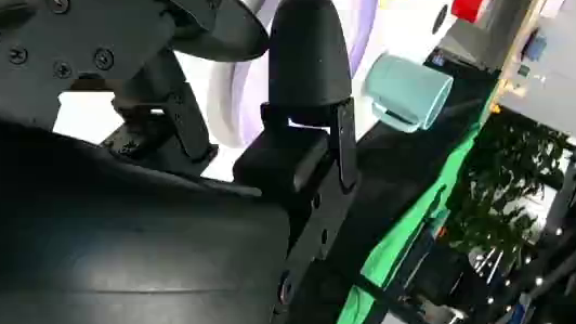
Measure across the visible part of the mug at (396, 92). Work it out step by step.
Physical size ≈ 11.2 cm
Opposite edges: (365, 80), (441, 109)
Size in the image = √((441 − 365)² + (109 − 80)²) = 81 px
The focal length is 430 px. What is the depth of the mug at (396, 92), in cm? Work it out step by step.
Distance = focal length × physical size / size in the image = 430 × 11.2 / 81 = 59.5 cm
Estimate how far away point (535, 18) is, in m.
1.955
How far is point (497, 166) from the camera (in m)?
3.747
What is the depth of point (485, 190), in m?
3.821
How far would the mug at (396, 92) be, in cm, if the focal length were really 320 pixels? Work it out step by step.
Distance = focal length × physical size / size in the image = 320 × 11.2 / 81 = 44.2 cm
